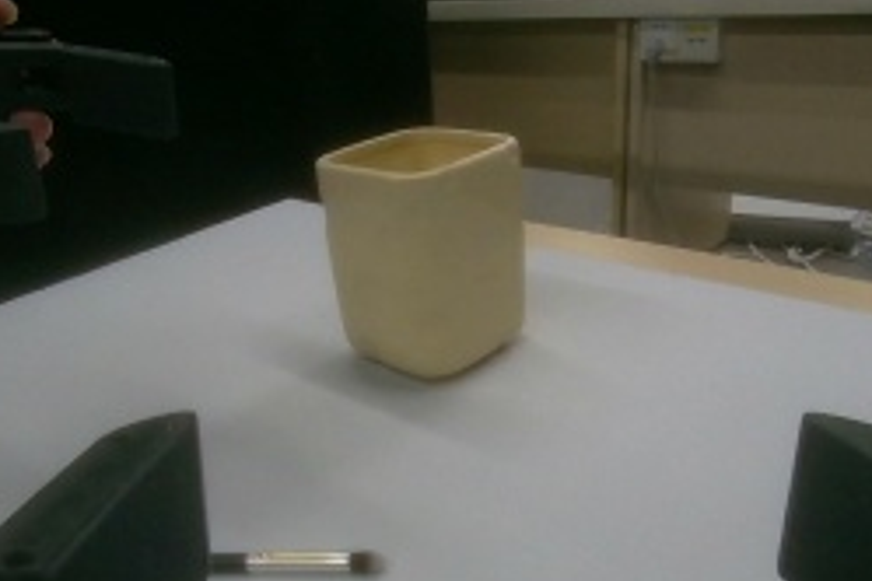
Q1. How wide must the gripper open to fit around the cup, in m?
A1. 0.099

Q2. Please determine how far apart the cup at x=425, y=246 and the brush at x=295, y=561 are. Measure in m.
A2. 0.156

